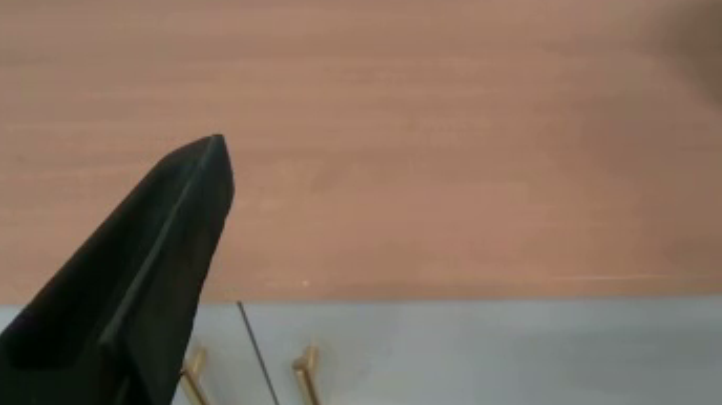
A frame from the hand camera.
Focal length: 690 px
- distance camera to the surface at (x=357, y=200): 456 millimetres.
- the surface at (x=194, y=129) observed depth: 525 millimetres.
- the surface at (x=173, y=49) depth (from camera): 609 millimetres.
- line length the surface at (x=702, y=95) to the surface at (x=385, y=78): 253 millimetres.
- depth at the surface at (x=519, y=378): 484 millimetres.
- the surface at (x=668, y=47) distance from viewpoint: 555 millimetres.
- depth of the surface at (x=702, y=95): 504 millimetres.
- the surface at (x=385, y=78) depth value: 554 millimetres.
